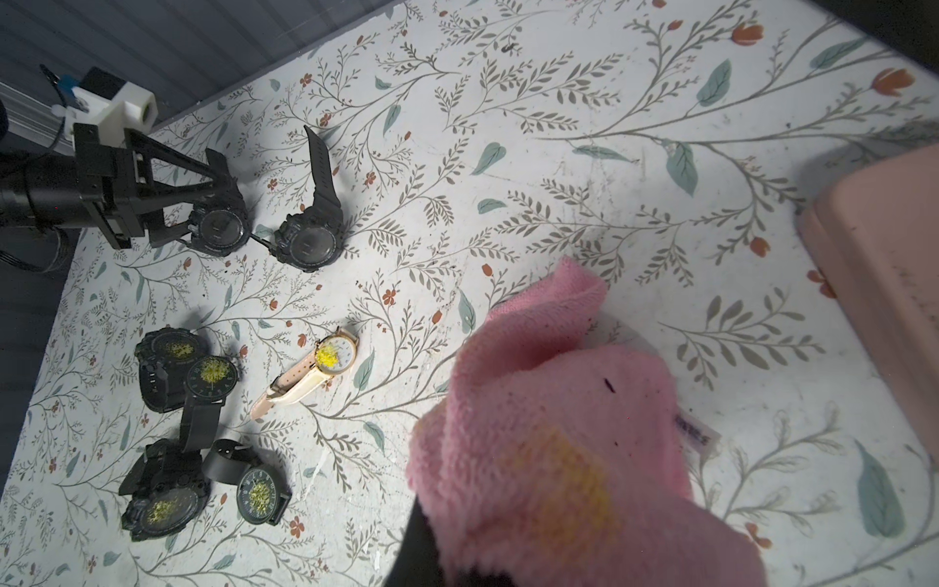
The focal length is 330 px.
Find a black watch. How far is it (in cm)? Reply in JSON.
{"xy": [233, 465], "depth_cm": 27.1}
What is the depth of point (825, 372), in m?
0.16
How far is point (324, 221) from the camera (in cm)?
27.7
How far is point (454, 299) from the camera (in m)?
0.25
